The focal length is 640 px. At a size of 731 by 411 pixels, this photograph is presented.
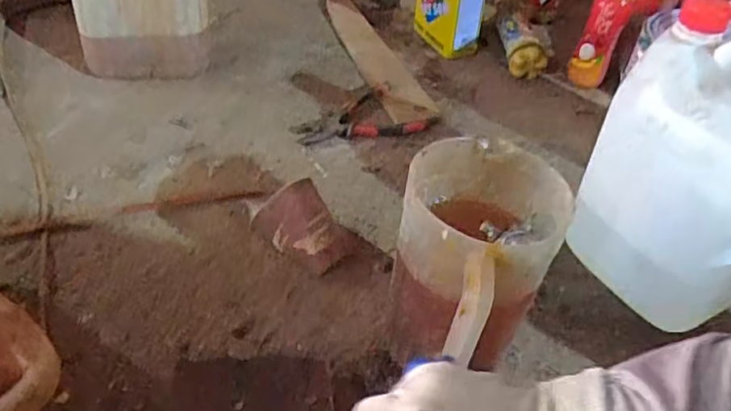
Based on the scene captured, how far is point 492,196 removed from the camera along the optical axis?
60.1 centimetres

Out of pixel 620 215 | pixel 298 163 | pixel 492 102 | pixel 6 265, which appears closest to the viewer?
pixel 620 215

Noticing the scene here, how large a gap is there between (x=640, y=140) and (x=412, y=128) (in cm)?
39.5

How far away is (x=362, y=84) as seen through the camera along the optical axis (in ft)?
3.344

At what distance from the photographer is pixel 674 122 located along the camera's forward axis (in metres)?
0.569

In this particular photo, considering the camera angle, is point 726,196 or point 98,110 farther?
point 98,110

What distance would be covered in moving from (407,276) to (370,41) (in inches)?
25.96

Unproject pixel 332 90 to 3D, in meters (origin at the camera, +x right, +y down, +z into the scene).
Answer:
(-0.051, -0.180, 1.002)

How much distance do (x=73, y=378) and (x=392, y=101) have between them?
574 mm

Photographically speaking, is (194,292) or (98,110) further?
(98,110)

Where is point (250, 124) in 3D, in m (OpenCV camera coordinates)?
(-0.177, -0.125, 0.981)

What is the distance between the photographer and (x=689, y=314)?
64.2 centimetres

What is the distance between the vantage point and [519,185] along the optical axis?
581mm

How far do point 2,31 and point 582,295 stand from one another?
923mm

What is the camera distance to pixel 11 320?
1.651ft

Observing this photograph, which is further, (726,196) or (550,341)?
(550,341)

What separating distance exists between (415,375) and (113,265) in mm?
466

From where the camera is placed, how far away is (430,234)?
0.493 m

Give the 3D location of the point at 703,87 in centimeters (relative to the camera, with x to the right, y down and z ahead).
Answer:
(29.9, -10.5, 56.5)

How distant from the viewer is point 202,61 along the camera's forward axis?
0.977 m

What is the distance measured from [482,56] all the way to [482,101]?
11.6cm

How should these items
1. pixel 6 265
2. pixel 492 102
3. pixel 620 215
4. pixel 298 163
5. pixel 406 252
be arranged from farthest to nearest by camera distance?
pixel 492 102 → pixel 298 163 → pixel 6 265 → pixel 620 215 → pixel 406 252

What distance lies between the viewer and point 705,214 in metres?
0.575
